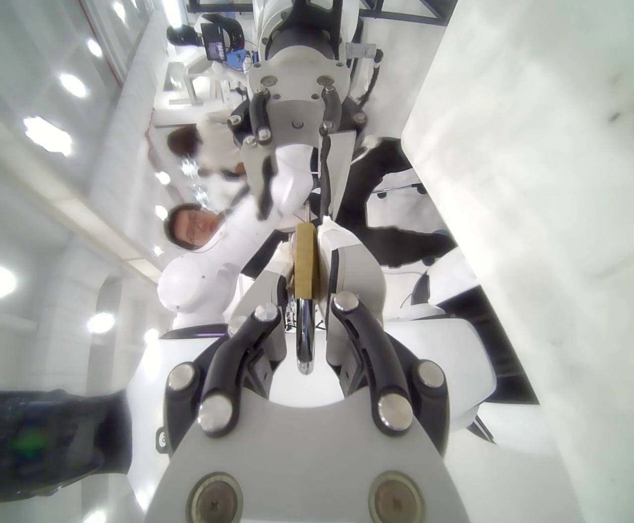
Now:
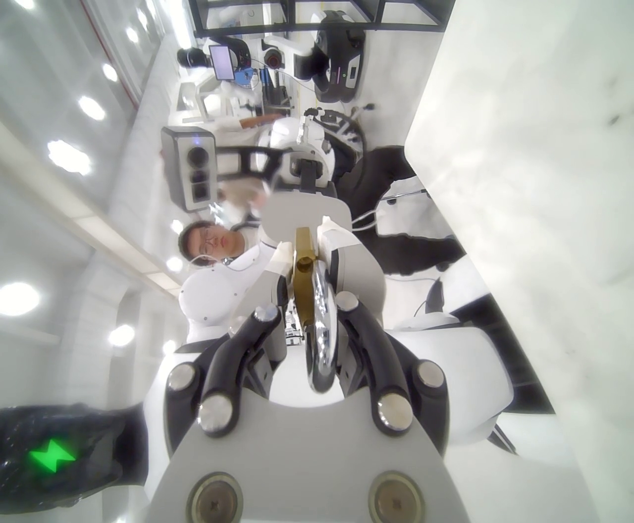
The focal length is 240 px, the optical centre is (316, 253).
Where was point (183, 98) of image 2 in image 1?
[171, 78]
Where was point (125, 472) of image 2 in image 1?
[107, 460]
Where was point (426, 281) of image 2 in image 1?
[412, 274]
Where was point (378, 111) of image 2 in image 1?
[372, 103]
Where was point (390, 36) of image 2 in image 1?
[388, 26]
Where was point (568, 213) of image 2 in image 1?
[562, 208]
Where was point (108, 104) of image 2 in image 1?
[91, 81]
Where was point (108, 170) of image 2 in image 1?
[89, 150]
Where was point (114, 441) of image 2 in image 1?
[96, 429]
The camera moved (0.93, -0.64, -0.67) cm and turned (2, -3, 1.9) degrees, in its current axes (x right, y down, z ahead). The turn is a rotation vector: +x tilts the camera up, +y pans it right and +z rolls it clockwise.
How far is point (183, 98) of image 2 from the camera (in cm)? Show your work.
In image 1: (171, 78)
Lens distortion: too large to triangulate
Depth by eye ≈ 455.3 cm
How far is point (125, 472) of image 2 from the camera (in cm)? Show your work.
In image 1: (107, 460)
Lens distortion: too large to triangulate
Depth by eye ≈ 34.5 cm
